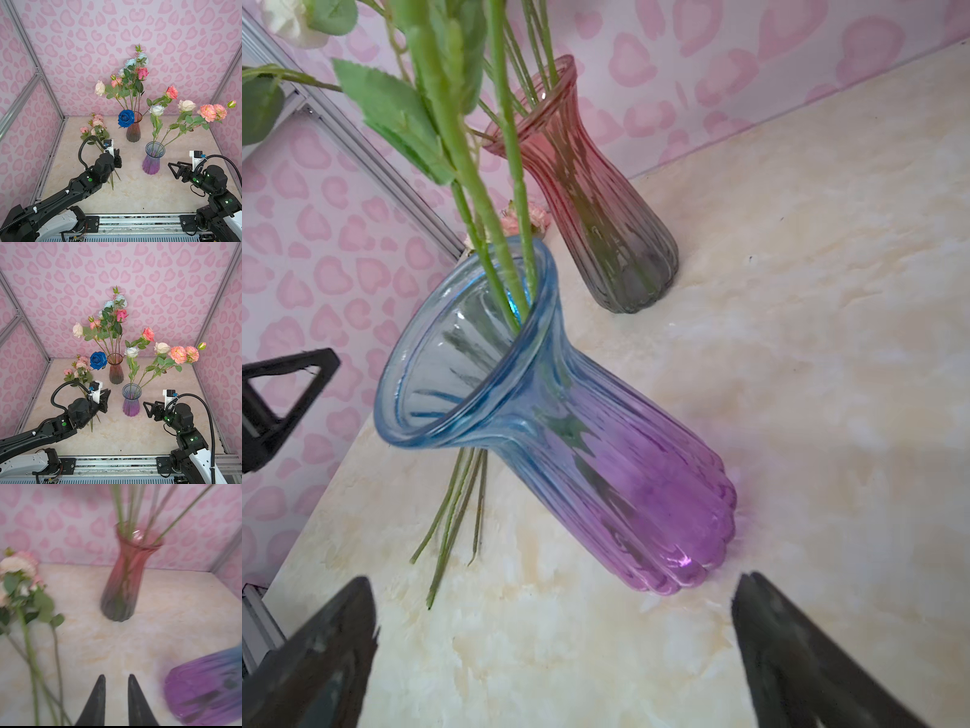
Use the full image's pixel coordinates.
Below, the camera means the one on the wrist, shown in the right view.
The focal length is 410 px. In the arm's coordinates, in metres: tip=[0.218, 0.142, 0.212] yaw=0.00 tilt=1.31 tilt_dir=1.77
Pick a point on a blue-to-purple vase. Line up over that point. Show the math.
Blue-to-purple vase: at (559, 442)
Spot straight below the gripper: (786, 701)
Error right in the image ≈ -0.026 m
Error up in the image ≈ 0.075 m
Image right, in the arm's axes = (cos(yaw), sin(yaw)) = (cos(0.00), sin(0.00)) = (1.000, 0.000)
Image up, in the arm's axes = (-sin(yaw), cos(yaw)) = (0.000, 1.000)
Move = error right · image right + error up · image up = -0.026 · (1.000, 0.000) + 0.075 · (0.000, 1.000) = (-0.026, 0.075) m
Target = tip + move = (0.218, 0.142) + (-0.026, 0.075) = (0.192, 0.217) m
Distance to move = √((-0.026)² + 0.075²) = 0.079 m
Lined up before the move (within 0.02 m)? 0.079 ≥ 0.02, so no
